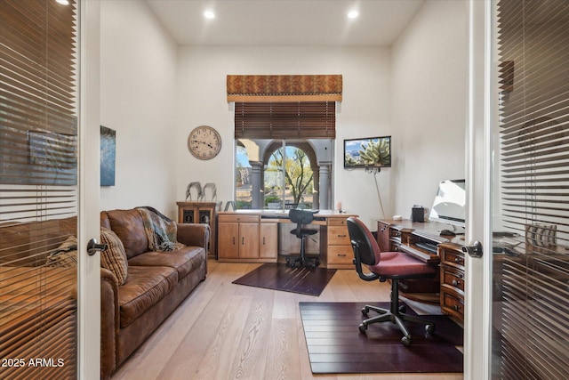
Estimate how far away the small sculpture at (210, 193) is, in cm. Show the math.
Edge pixels: (210, 182), (210, 201)
Actual span ≈ 32.6 cm
Span in pixels = 201 − 182 = 19 px
Focal length ≈ 270 px
Distance = focal length × actual span / span in pixels = 270 × 32.6 / 19 = 463.3 cm
